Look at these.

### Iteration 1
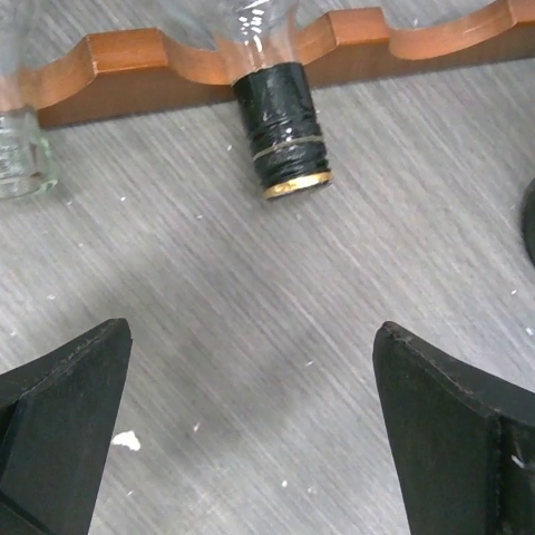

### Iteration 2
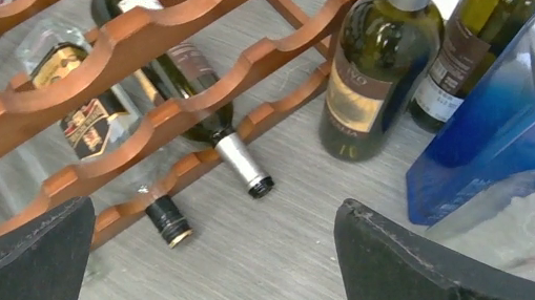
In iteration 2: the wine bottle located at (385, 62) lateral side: Right
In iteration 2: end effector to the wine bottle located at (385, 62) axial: 175mm
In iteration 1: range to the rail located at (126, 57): 168mm
